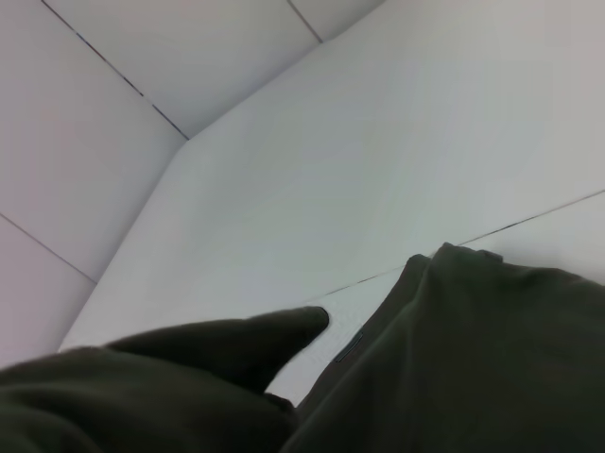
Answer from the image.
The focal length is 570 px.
> which is deeper the spot at (475, 188) or the spot at (260, 259)
Tell me briefly.
The farther one is the spot at (260, 259).
> Would the spot at (308, 380) be farther from the viewpoint than the spot at (47, 292)? Write 1 for yes and 0 for no.
0
> For this image, determine the depth of the spot at (150, 89). Roughly is fine. Tell me briefly.
1108 millimeters from the camera.
> Please tell me the depth of the spot at (27, 45) as seen from the camera. Roughly is fine. Tell me briefly.
Close to 969 millimeters.
> The spot at (281, 165) — depth? Roughly is fine. Tell me briefly.
Roughly 703 millimeters.
> Give an estimate of the distance between the spot at (260, 259) and the spot at (308, 380). Roughly is fine. Tell me briefly.
About 200 millimeters apart.
